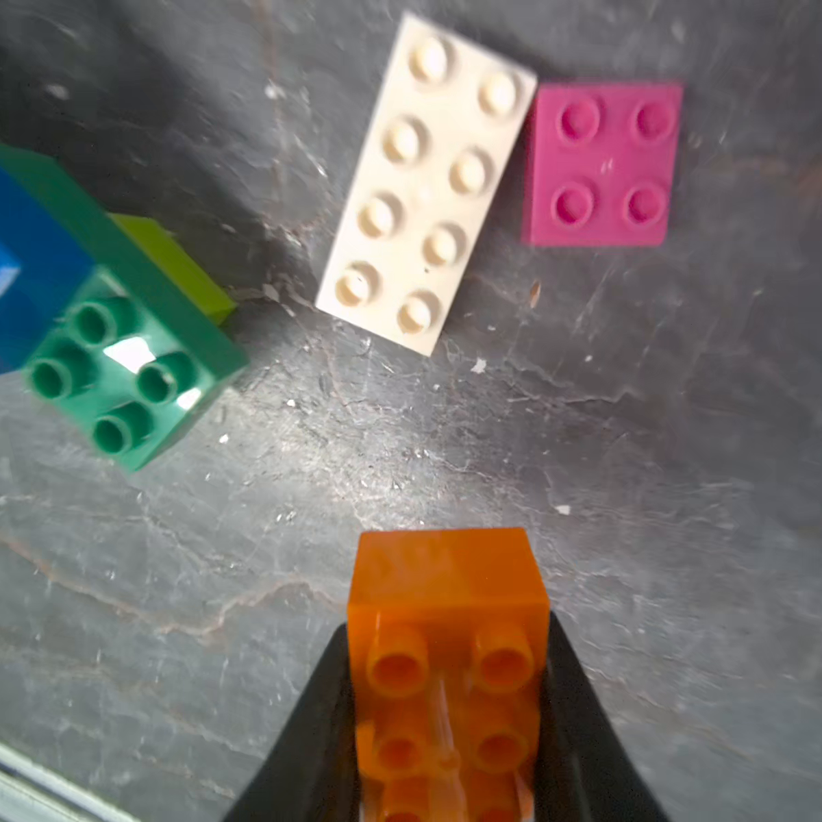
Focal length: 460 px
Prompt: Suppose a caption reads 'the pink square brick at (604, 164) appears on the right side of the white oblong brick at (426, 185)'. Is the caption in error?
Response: no

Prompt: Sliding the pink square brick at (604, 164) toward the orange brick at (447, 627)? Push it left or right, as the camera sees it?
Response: left

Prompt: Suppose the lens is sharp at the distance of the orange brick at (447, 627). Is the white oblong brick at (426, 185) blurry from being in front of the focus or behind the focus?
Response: behind the focus

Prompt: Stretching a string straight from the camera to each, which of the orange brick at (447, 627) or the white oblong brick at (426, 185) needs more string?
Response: the white oblong brick

